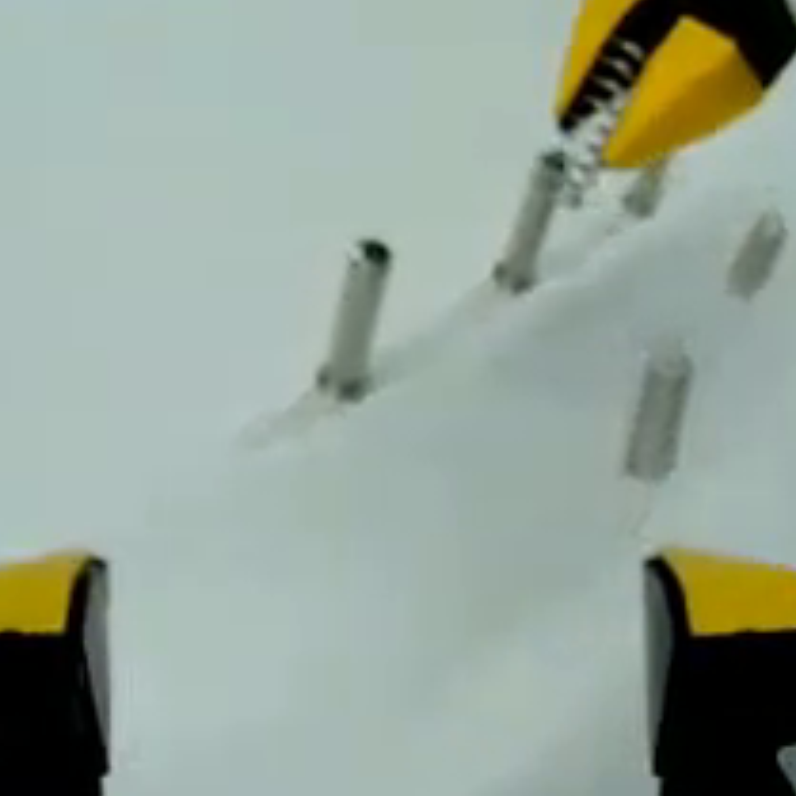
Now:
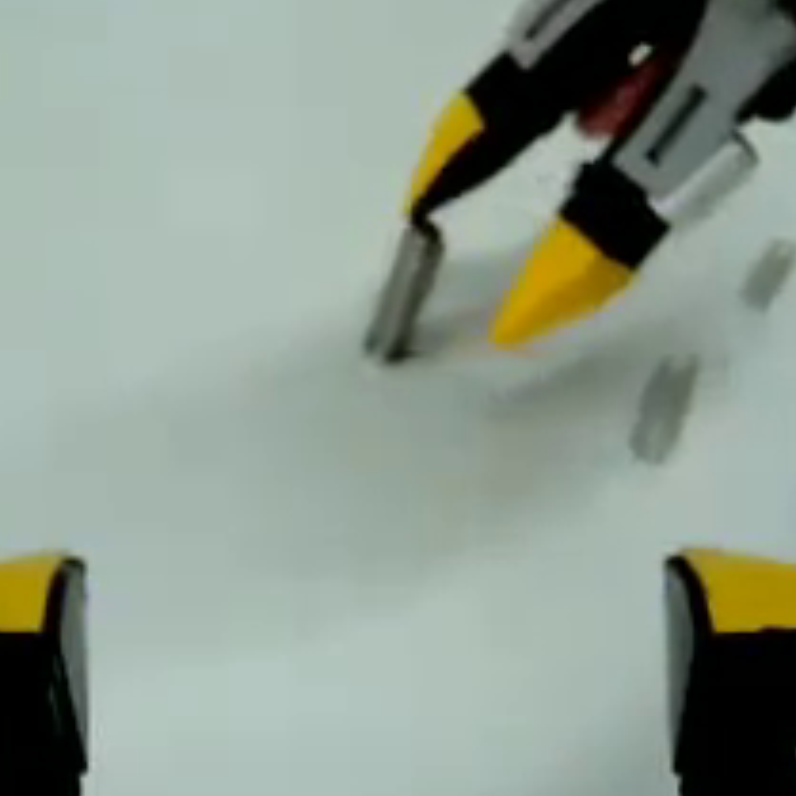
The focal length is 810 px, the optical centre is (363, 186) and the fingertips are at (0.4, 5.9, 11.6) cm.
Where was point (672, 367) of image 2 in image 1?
[662, 369]
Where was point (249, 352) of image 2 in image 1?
[202, 394]
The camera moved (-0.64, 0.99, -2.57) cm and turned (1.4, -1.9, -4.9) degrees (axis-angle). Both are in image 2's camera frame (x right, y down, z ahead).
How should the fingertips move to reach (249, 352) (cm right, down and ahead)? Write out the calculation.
Same point in image 1: (202, 394)
Lens distortion: small
Corrected for the turn = (202, 394) rotated by (-1.4, 1.9, 4.9) degrees = (211, 400)
Disparity in y = 400 − 352 = 48 px
Pixels from centre = 400 − 186 = 214 px
Depth = (focal length × move down − pixels from centre × move ahead) ÷ disparity = (810 × 0.99 − 214 × (-2.57)) ÷ 48 = (801.9 − (-549.98)) ÷ 48 = 1351.88 ÷ 48 = 28.2 cm
Right of the camera ≈ -4.1 cm
Down from the camera ≈ 5.9 cm
From the fingertips = (right, down, depth) − fingertips = (-4.1, 5.9, 28.2) − (0.4, 5.9, 11.6) = (-4.5, 0.0, 16.6) cm
Between the fingers? no
